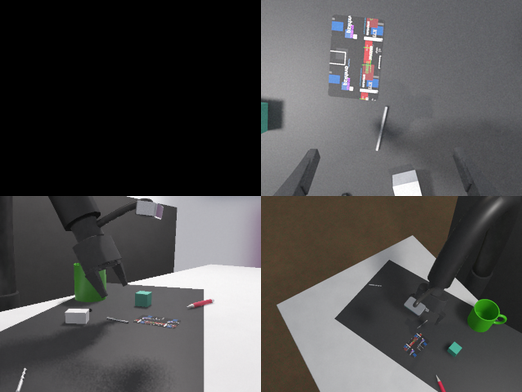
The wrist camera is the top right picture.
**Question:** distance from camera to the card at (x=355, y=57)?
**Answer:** 0.194 metres

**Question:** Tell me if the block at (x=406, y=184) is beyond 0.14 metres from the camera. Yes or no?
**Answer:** Yes

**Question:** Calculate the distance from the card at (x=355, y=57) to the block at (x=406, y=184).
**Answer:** 0.145 metres

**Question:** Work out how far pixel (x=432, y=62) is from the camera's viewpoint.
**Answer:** 0.197 metres

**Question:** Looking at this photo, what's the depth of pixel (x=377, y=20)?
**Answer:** 0.189 metres

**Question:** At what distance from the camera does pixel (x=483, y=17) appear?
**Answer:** 0.191 metres

